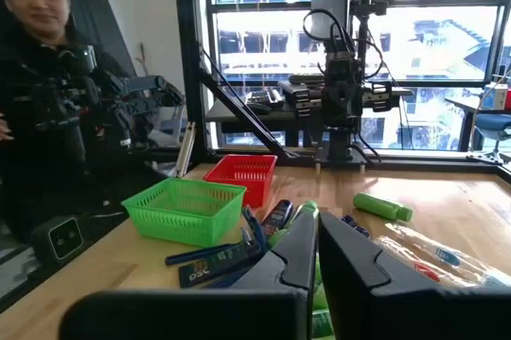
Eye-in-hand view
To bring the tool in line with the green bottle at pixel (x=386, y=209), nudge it right.
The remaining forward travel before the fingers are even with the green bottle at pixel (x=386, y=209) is three hundred fifty-five millimetres.
